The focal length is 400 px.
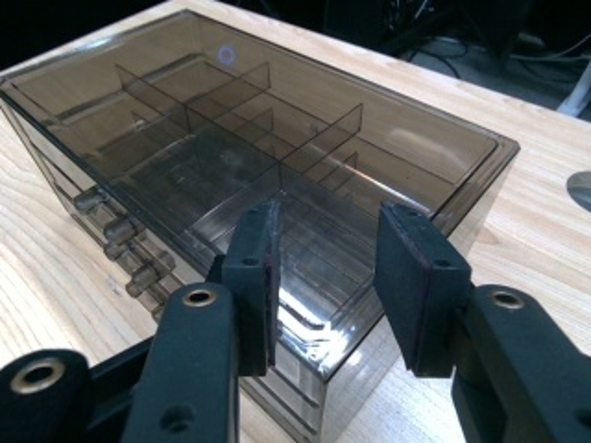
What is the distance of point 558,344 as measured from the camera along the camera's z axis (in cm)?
5.7

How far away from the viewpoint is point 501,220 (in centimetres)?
27.1

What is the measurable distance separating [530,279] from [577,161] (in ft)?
0.423

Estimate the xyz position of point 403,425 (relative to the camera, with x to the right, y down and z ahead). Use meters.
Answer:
(0.052, 0.098, 0.191)

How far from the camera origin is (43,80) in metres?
0.225

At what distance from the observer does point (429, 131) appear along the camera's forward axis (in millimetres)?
197

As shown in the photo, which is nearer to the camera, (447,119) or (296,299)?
(447,119)

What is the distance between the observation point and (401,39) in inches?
59.72

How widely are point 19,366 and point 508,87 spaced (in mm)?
1729

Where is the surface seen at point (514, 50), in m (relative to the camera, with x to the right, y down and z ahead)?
(0.915, -0.714, 1.663)

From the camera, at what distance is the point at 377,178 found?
23.6cm

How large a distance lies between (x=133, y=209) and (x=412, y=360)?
11.6cm

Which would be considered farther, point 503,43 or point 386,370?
point 503,43

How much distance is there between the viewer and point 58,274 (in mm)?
256

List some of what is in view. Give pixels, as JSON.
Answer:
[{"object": "box", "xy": [211, 119]}]

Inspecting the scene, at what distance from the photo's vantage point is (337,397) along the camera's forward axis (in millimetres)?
128

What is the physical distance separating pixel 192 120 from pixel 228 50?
3.05 inches

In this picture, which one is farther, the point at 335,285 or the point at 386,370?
the point at 335,285
